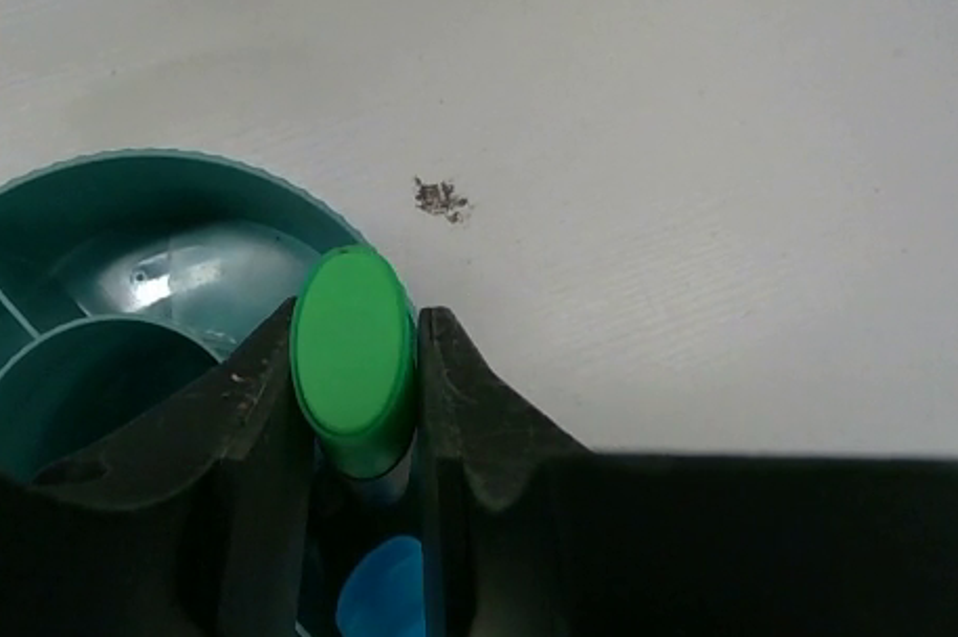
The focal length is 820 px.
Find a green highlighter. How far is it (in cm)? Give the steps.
Location: (351, 317)
Opposite edges: (294, 376), (414, 372)
Size in the image = √((414 - 294)² + (376 - 372)²) = 120 px
Actual size ≈ 1.6 cm
Depth = focal length · actual size / size in the image = 820 · 1.6 / 120 = 10.9 cm
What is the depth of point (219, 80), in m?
0.307
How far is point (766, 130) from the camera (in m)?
0.320
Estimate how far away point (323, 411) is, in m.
0.104
